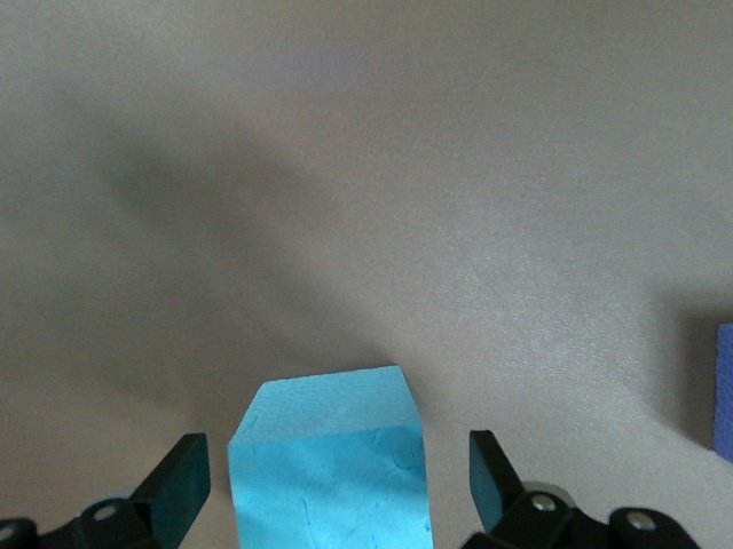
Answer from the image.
**In a straight line, how far is the blue block at (330, 458) from the fingertips in meters? Answer in JSON.**
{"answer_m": 0.032}

